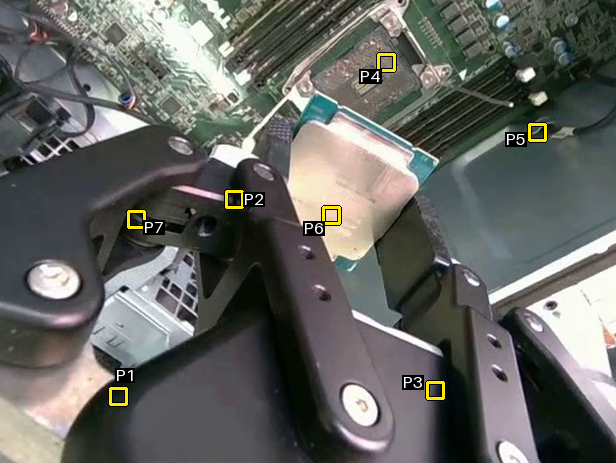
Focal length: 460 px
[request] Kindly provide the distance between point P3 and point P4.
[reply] 26.8 centimetres
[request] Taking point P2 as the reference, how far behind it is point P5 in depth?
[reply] 21.2 centimetres
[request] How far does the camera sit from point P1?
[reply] 5.5 centimetres
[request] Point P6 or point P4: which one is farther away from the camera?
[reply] Point P4
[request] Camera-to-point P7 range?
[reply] 9.9 centimetres
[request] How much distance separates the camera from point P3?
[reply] 8.4 centimetres
